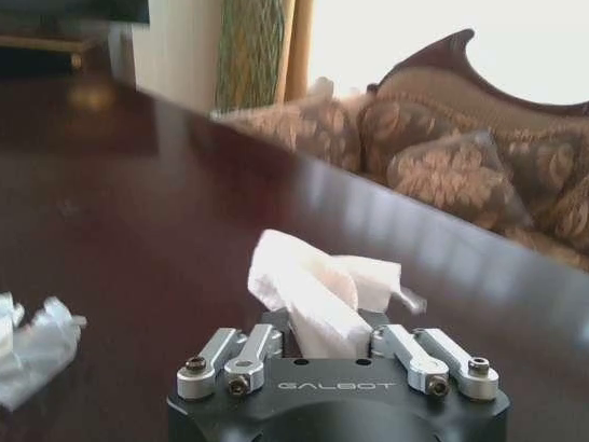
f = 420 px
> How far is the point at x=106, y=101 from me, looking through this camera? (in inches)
22.5 in.
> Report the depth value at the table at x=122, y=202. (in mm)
351 mm.
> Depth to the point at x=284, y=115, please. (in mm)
1339 mm.
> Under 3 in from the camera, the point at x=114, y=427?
Nope.
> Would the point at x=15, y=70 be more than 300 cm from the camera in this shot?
Nope.
